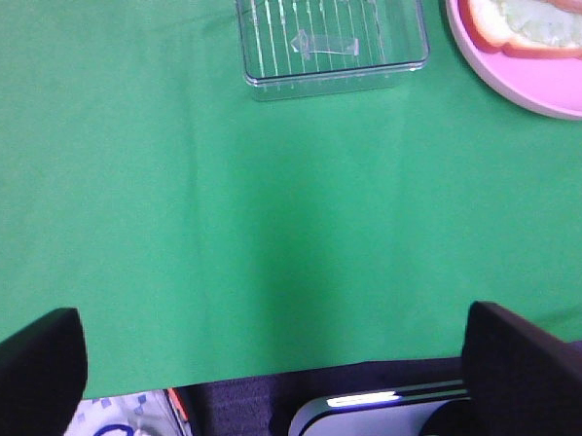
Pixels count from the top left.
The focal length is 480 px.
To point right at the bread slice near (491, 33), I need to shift 6.8 in right and 2.7 in up.
